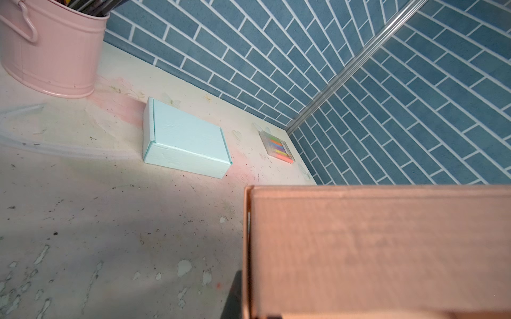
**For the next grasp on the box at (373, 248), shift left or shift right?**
Right.

